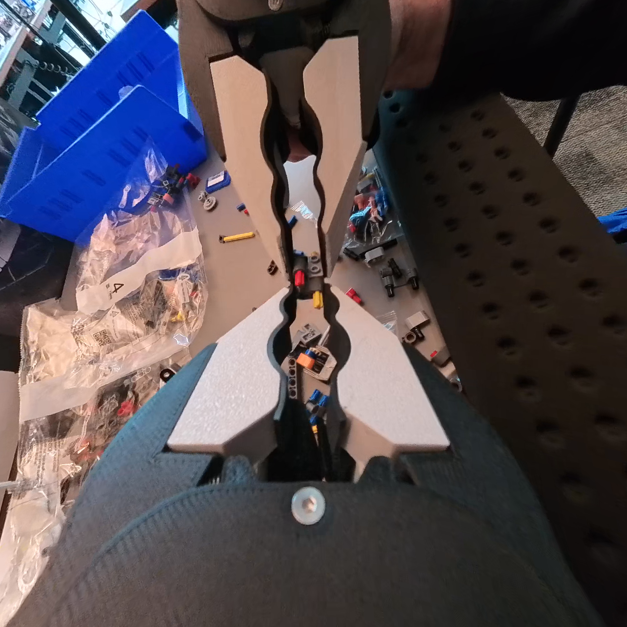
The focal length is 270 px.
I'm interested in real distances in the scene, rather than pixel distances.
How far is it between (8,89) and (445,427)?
9.755 ft

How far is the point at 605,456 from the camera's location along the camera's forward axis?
0.399ft

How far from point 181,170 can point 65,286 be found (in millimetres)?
268

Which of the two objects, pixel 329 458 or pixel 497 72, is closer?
pixel 329 458

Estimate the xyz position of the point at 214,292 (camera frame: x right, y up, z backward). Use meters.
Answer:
(-0.106, 0.023, -0.288)

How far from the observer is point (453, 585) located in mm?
40

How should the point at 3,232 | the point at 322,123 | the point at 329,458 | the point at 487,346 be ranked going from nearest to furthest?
the point at 322,123 → the point at 487,346 → the point at 329,458 → the point at 3,232

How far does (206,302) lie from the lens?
11.15 inches

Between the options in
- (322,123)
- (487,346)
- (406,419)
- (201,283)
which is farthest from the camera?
(201,283)

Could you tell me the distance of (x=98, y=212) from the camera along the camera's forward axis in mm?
399

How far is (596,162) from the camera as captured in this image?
0.835m

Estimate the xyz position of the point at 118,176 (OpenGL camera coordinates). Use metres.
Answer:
(-0.259, 0.181, -0.361)

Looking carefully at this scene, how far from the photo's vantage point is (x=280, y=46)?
13.0 centimetres

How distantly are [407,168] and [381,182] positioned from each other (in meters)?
0.031

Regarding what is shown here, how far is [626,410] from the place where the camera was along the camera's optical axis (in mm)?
124

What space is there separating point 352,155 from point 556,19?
185 mm

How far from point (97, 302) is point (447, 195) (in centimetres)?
39.1

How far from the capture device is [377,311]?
0.685ft

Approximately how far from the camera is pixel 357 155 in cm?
12.5

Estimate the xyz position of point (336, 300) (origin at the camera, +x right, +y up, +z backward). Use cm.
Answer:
(1.0, 0.6, -11.9)

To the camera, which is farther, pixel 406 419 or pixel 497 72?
pixel 497 72

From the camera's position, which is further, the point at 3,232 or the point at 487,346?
the point at 3,232

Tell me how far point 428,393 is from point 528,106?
1.398 m
